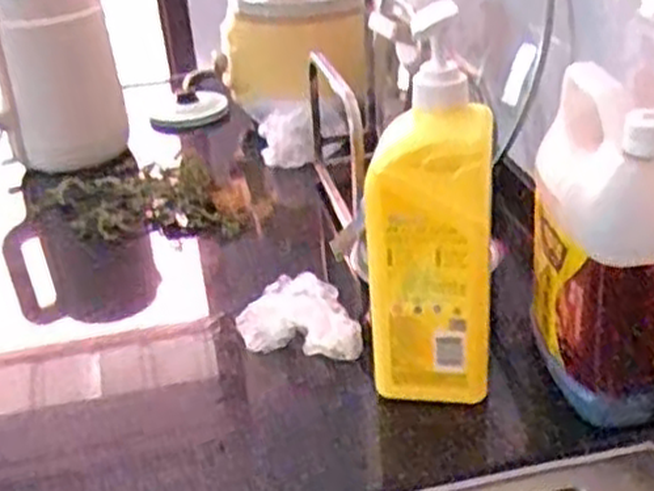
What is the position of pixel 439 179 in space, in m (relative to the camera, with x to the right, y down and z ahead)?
(0.072, -0.043, 0.561)

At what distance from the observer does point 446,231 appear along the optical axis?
58.6cm

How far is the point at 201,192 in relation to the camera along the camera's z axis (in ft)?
3.179

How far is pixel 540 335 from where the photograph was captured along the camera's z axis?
65.8 cm

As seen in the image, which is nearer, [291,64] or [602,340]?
[602,340]

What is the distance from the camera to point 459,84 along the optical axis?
1.850 feet

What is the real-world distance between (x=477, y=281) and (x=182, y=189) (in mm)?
470

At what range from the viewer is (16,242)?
112.6 centimetres

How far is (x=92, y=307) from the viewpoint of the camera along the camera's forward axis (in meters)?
1.216

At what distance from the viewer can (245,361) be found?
2.416 ft

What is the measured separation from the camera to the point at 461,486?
589 mm

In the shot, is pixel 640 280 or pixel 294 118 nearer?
pixel 640 280

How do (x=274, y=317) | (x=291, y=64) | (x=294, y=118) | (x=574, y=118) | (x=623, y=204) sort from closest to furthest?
(x=623, y=204)
(x=574, y=118)
(x=274, y=317)
(x=294, y=118)
(x=291, y=64)

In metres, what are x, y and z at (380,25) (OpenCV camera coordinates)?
(0.062, -0.255, 1.015)

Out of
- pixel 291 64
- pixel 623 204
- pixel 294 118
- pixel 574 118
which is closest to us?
pixel 623 204

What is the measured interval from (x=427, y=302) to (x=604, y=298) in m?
0.120

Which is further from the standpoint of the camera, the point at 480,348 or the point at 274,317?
the point at 274,317

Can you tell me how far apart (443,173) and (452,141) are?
2.3cm

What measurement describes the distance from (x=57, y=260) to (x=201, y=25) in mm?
1010

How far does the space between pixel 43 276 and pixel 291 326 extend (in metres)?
0.565

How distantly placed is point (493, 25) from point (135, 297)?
608 millimetres

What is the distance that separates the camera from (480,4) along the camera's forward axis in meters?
0.941

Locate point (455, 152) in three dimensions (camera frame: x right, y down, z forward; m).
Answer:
(0.081, -0.058, 0.550)
